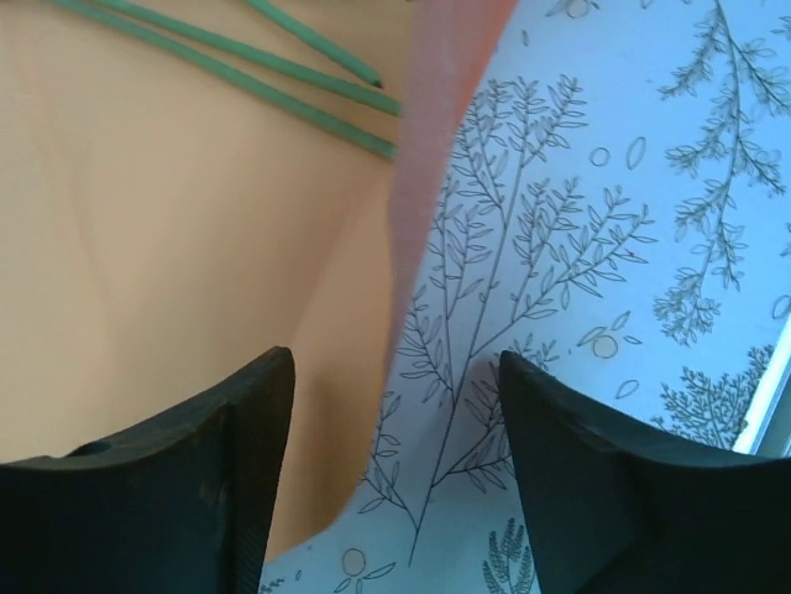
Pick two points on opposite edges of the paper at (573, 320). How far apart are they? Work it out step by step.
Physical span ≈ 10.9 cm
Edges: (422, 254), (750, 398)
Apparent span = sqrt((750 - 422)^2 + (398 - 254)^2) = 358 px
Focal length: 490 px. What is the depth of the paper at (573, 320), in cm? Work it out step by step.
Distance = focal length * physical span / apparent span = 490 * 10.9 / 358 = 14.9 cm
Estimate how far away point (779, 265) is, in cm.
14.5
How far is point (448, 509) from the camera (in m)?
0.154
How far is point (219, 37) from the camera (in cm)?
19.3
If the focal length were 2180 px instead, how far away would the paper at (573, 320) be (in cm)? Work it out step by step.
Distance = focal length * physical span / apparent span = 2180 * 10.9 / 358 = 66.4 cm
